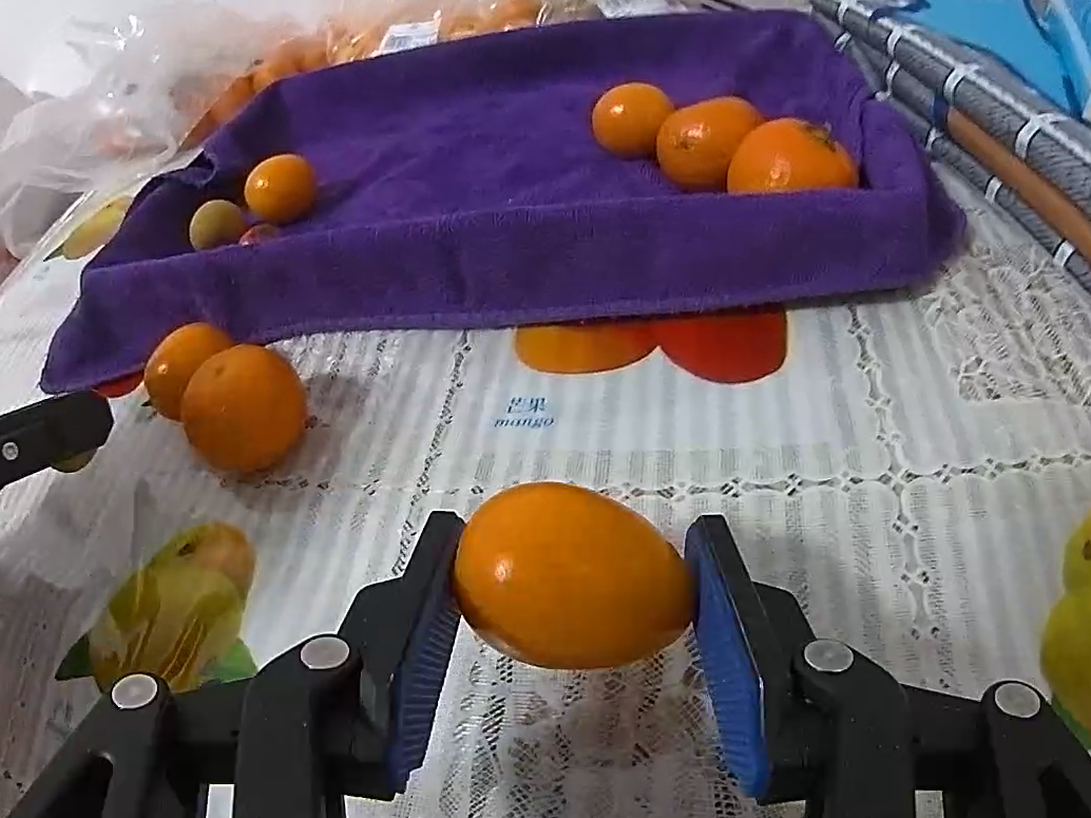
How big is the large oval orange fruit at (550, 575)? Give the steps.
Physical span ≈ 3.9 cm
Endpoints: (454, 575), (690, 575)
Span in the image = 690 − 454 = 236 px
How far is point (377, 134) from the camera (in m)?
0.33
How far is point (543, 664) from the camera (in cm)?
9.9
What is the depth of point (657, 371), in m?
0.18
